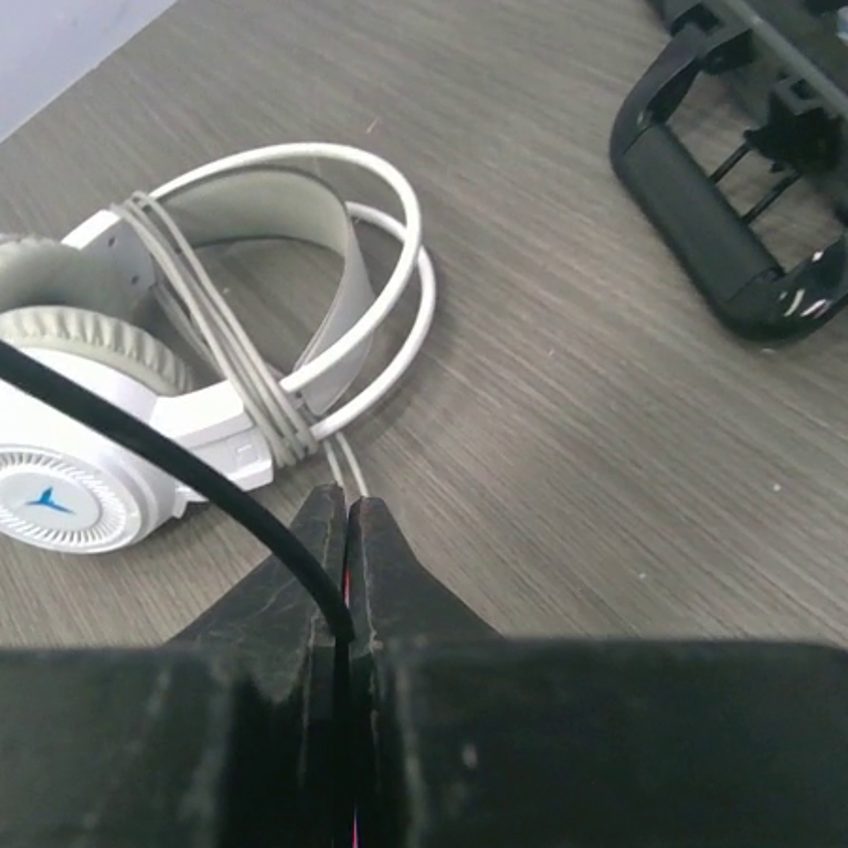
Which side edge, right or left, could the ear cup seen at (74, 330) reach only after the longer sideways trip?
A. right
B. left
A. right
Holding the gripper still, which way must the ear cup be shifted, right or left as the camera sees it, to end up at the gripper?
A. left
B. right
B. right
